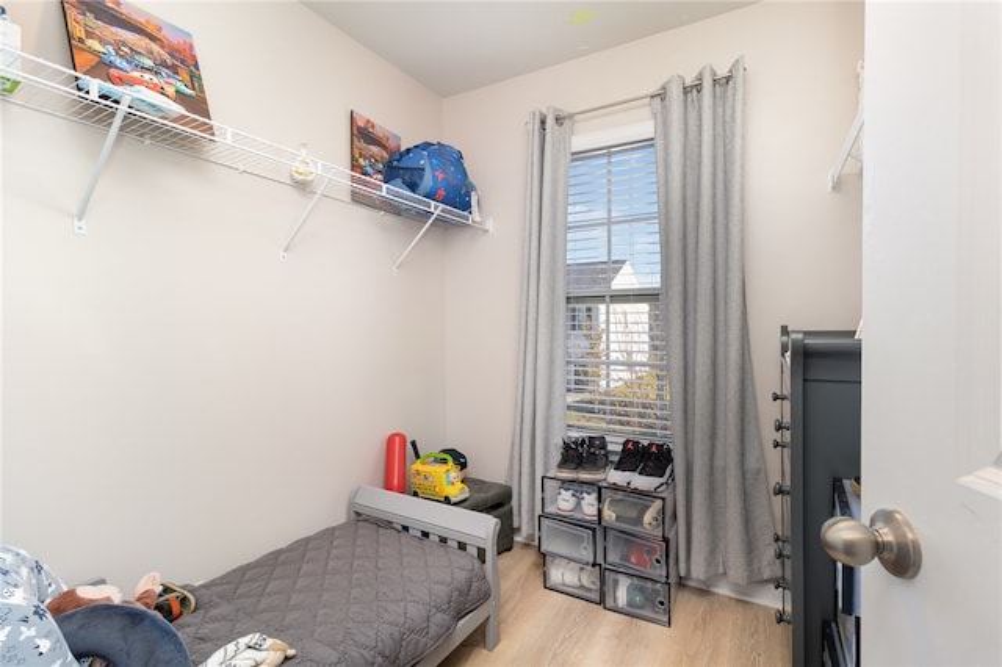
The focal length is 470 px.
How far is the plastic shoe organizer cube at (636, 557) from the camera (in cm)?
210.2
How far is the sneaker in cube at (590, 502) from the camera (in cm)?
219.4
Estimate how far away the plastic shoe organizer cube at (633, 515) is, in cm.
212.1
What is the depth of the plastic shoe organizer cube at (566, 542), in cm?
226.6
